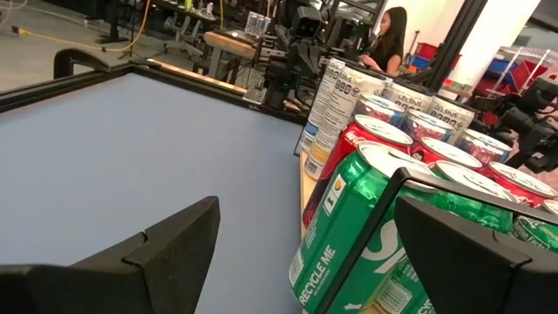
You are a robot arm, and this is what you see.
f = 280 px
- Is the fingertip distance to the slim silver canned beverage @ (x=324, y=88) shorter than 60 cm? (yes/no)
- Yes.
